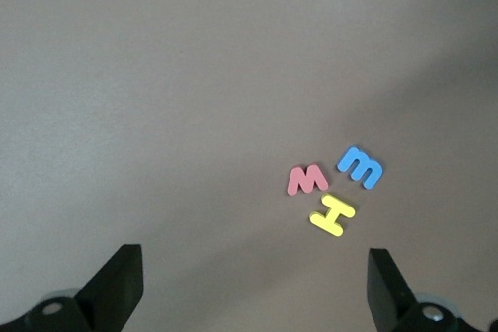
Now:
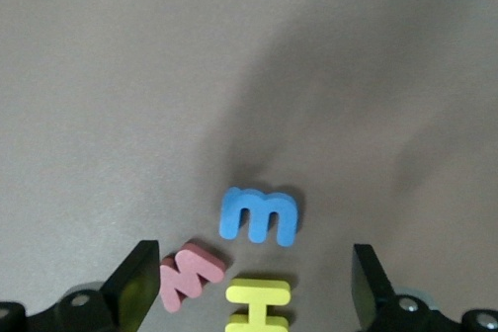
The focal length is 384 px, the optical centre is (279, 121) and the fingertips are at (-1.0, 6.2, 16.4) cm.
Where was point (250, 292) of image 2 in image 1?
[335, 203]
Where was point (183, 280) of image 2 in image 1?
[305, 180]
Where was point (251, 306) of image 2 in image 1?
[331, 210]
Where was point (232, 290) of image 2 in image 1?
[326, 197]
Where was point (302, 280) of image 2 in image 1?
[366, 208]
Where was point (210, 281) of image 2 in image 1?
[319, 187]
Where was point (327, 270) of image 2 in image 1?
[382, 209]
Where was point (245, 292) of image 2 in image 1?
[332, 202]
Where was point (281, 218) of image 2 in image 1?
[372, 173]
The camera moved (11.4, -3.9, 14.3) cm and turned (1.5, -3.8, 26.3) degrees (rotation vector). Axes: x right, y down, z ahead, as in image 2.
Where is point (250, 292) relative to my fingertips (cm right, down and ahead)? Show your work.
In image 1: (335, 203)
Lens distortion: small
With the camera's turn undone = (335, 203) rotated by (-1.5, 3.8, -26.3) degrees = (394, 175)
Shift in x = 394 − 250 = 144 px
Pixels from centre = 394 − 279 = 115 px
Depth = (focal length × move right − pixels from centre × move ahead) / shift = (384 × 11.4 − 115 × 14.3) / 144 = (4377.6 − 1644.5) / 144 = 2733.1 / 144 = 19.0 cm
Right of the camera = (x − centre x) × depth / focal length = (250 − 279) × 19.0 / 384 = -1.4 cm
Down from the camera = (y − centre y) × depth / focal length = (292 − 121) × 19.0 / 384 = 8.5 cm
From the fingertips = (right, down, depth) − fingertips = (-1.4, 8.5, 19.0) − (-1.0, 6.2, 16.4) = (-0.4, 2.3, 2.6) cm
Between the fingers? no
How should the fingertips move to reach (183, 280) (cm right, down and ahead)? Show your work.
In image 1: (305, 180)
Lens distortion: small
With the camera's turn undone = (305, 180) rotated by (-1.5, 3.8, -26.3) degrees = (356, 167)
Shift in x = 356 − 183 = 173 px
Pixels from centre = 356 − 279 = 77 px
Depth = (focal length × move right − pixels from centre × move ahead) / shift = (384 × 11.4 − 77 × 14.3) / 173 = (4377.6 − 1101.1) / 173 = 3276.5 / 173 = 18.9 cm
Right of the camera = (x − centre x) × depth / focal length = (183 − 279) × 18.9 / 384 = -4.7 cm
Down from the camera = (y − centre y) × depth / focal length = (280 − 121) × 18.9 / 384 = 7.8 cm
From the fingertips = (right, down, depth) − fingertips = (-4.7, 7.8, 18.9) − (-1.0, 6.2, 16.4) = (-3.7, 1.6, 2.5) cm
Between the fingers? no
